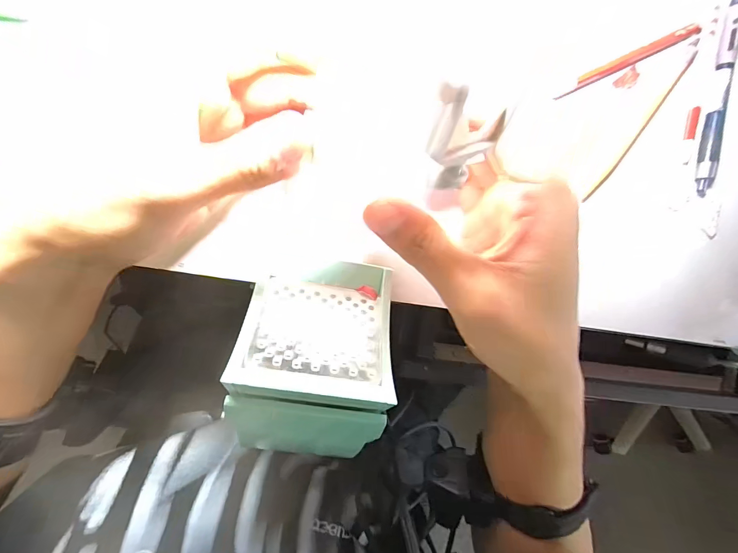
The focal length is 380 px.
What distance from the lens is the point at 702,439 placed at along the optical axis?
145.9cm

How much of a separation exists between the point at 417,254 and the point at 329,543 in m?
0.262

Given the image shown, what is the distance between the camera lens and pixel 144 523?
0.812ft

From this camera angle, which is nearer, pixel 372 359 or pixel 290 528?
pixel 372 359

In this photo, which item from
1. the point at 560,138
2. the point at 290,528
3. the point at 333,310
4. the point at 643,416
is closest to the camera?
the point at 333,310

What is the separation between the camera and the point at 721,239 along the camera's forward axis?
326mm

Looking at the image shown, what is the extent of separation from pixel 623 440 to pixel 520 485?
137.8 cm

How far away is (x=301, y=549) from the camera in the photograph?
280 millimetres

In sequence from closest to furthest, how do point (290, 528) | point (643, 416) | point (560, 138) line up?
point (560, 138)
point (290, 528)
point (643, 416)

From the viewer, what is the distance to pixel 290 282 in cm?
21.6

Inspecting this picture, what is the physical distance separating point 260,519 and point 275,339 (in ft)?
0.620

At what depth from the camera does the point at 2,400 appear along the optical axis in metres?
0.186

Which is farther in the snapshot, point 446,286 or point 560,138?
point 560,138

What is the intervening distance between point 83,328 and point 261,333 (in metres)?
0.106

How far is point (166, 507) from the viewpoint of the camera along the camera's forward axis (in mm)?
261

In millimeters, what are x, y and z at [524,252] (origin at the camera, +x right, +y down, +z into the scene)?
(65, -10, 156)

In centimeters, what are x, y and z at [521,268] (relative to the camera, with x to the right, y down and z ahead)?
(6.4, -0.3, 15.7)

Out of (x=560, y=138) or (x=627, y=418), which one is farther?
(x=627, y=418)

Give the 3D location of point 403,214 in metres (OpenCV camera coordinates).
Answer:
(0.014, -0.025, 0.155)

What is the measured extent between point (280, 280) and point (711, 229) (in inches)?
11.93

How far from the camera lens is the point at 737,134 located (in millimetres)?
361

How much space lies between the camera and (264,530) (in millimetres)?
280
